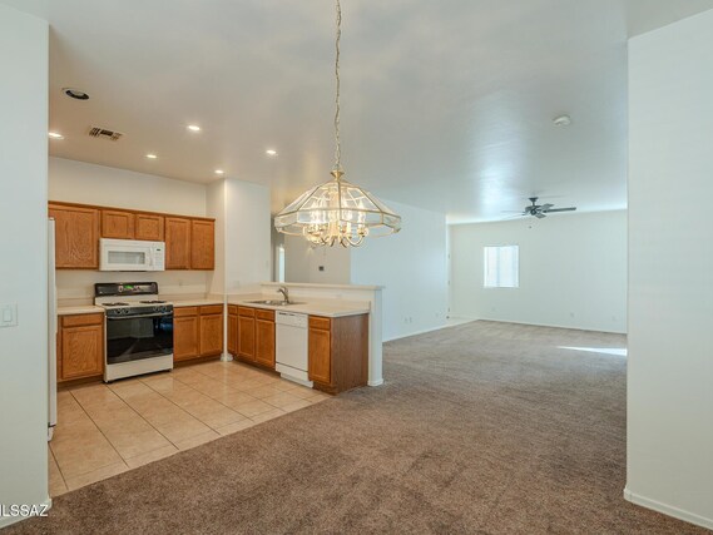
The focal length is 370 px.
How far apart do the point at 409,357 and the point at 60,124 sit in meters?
5.40

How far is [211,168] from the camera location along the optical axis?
504 cm

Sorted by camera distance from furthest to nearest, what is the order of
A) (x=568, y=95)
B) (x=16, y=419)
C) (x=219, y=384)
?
(x=219, y=384)
(x=568, y=95)
(x=16, y=419)

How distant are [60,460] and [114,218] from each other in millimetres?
3205

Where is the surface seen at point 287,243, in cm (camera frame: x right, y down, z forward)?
(-164, -56, 855)

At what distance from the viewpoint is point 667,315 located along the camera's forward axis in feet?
7.39

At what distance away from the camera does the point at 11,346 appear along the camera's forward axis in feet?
6.49

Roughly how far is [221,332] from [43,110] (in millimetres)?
3922

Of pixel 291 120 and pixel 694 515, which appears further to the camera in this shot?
pixel 291 120

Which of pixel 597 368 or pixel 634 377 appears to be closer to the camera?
pixel 634 377

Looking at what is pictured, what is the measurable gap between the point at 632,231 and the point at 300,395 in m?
3.37

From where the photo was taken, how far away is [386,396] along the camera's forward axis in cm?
412

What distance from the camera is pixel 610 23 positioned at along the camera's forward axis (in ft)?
7.21

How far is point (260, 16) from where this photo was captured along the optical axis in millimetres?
2052

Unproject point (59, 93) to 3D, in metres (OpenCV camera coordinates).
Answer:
(-2.44, -1.43, 2.88)

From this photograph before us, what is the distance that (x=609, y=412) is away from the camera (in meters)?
3.83

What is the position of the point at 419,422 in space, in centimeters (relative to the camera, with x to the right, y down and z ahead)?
(57, 144, 342)

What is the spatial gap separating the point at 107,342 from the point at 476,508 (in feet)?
14.1

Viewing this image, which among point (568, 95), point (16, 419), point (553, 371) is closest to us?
point (16, 419)

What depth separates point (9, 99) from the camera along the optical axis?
6.50 ft

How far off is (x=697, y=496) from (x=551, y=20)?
2.82m

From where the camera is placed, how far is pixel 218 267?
5.74 metres

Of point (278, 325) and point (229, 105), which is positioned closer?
point (229, 105)
